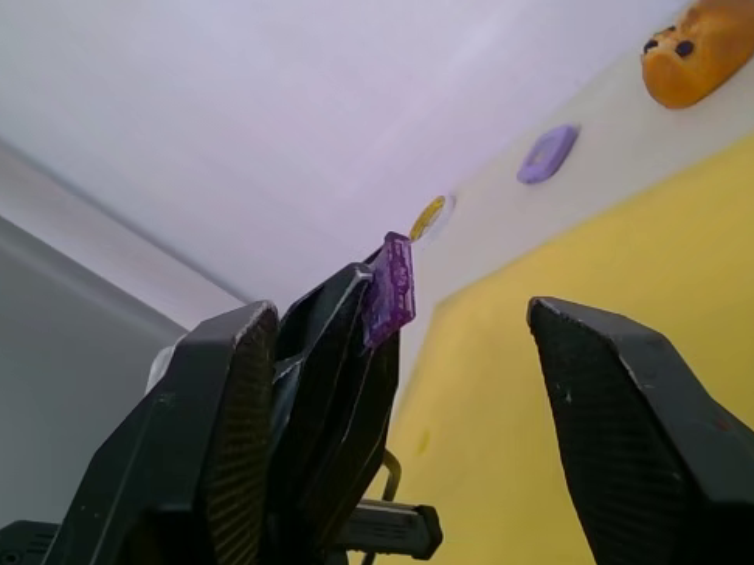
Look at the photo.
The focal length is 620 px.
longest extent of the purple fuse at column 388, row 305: 0.019 m
